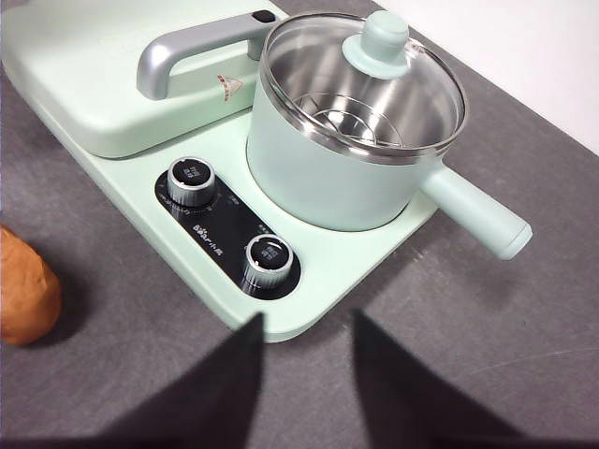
### Distance the end effector must still advance to draw even with the lid at (377, 100)?
A: 0.268 m B: 0.130 m
A: 0.268 m

### How far does the orange-brown potato at (30, 308) lie from the point of view of this shot?
A: 0.107 m B: 0.259 m C: 0.403 m D: 0.166 m
B: 0.259 m

### How do I reposition the tool tip sideways and up or down so it's aimed at the lid at (377, 100)?
A: 0.060 m to the left and 0.040 m down B: 0.060 m to the left and 0.040 m up C: 0.060 m to the right and 0.040 m up D: 0.060 m to the right and 0.040 m down
C: 0.060 m to the right and 0.040 m up

